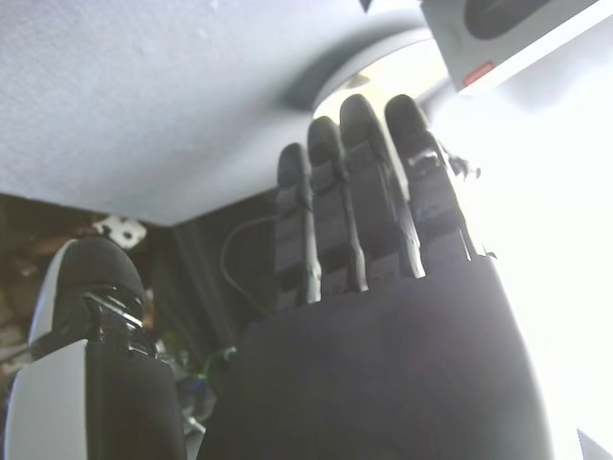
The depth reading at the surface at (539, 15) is 15.6 cm.
